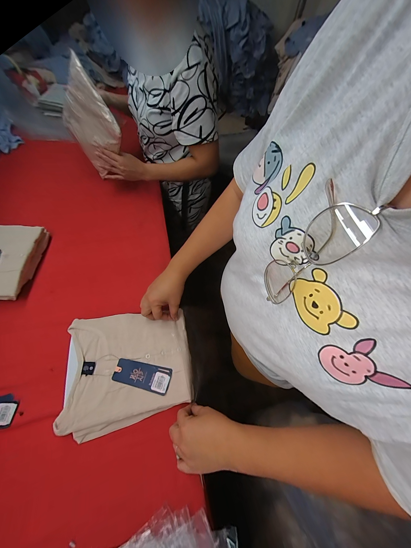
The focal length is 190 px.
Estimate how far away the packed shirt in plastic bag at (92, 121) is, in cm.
56.6
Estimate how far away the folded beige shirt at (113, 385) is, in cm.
43.4
